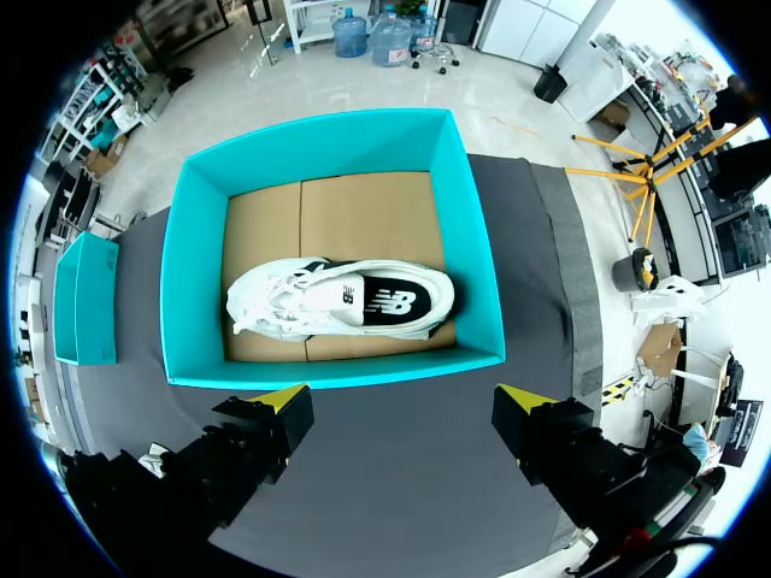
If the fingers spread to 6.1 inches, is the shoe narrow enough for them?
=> yes
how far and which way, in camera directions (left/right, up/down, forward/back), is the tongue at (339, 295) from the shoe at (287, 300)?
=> right by 2.4 inches, up by 0.2 inches and forward by 0.0 inches
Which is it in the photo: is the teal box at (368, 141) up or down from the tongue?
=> up
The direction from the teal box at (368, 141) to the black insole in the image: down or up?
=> down
